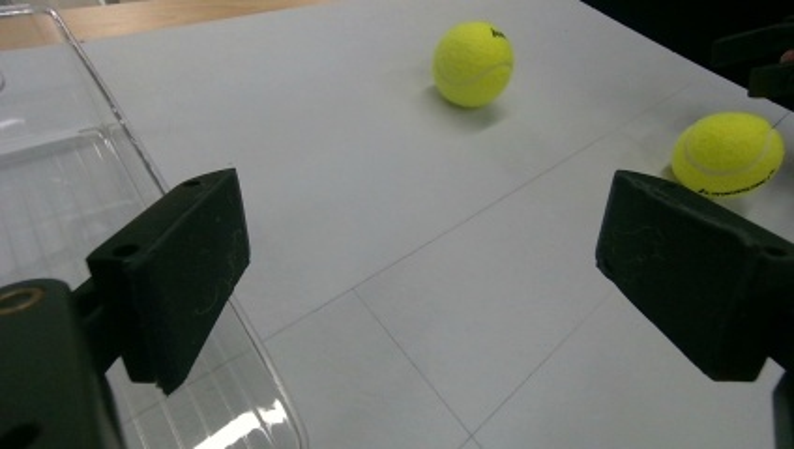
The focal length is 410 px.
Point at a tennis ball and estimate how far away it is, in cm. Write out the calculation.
Position in the image: (472, 58)
Edge pixels: (433, 65), (512, 65)
Apparent span = 512 - 433 = 79 px
True span: about 6.1 cm
Distance from the camera = focal length * true span / apparent span = 410 * 6.1 / 79 = 31.7 cm
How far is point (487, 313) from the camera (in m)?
0.22
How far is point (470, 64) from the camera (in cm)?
30.7
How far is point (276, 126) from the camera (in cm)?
28.8
